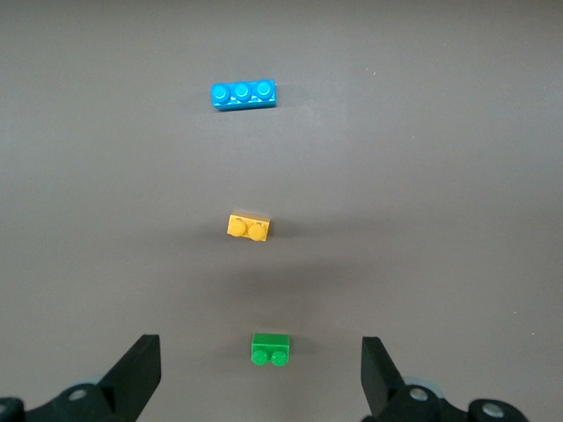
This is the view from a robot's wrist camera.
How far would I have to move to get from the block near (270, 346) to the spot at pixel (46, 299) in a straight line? 402 millimetres.
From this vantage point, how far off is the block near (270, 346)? 567 millimetres.
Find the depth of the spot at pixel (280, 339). 586 millimetres.
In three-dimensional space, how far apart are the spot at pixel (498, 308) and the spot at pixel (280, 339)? 388 millimetres.
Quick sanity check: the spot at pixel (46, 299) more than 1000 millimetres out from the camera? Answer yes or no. No.
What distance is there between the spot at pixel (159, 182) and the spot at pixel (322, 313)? 356 millimetres.
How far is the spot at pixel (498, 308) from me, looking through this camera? 596 millimetres.
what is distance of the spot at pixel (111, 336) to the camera 603 millimetres.
